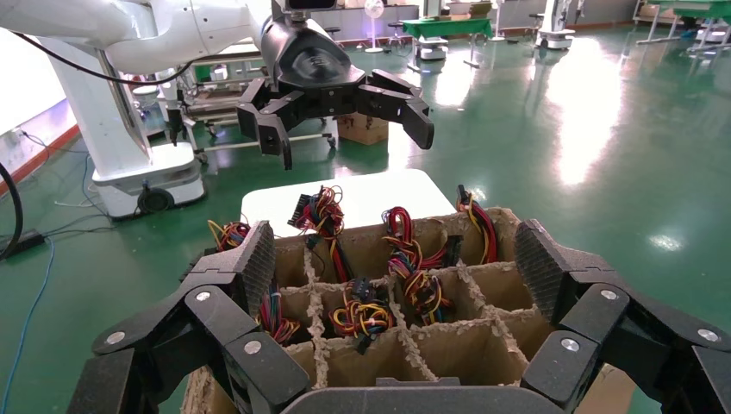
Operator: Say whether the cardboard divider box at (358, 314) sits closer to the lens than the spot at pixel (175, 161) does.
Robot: yes
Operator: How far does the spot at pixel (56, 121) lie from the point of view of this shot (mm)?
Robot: approximately 3473mm
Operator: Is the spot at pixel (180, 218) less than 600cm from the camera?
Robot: yes
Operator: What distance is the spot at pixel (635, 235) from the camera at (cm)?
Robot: approximately 206cm
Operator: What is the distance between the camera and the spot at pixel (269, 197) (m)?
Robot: approximately 1.10m
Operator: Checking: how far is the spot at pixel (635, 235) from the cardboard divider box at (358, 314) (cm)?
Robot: approximately 224cm
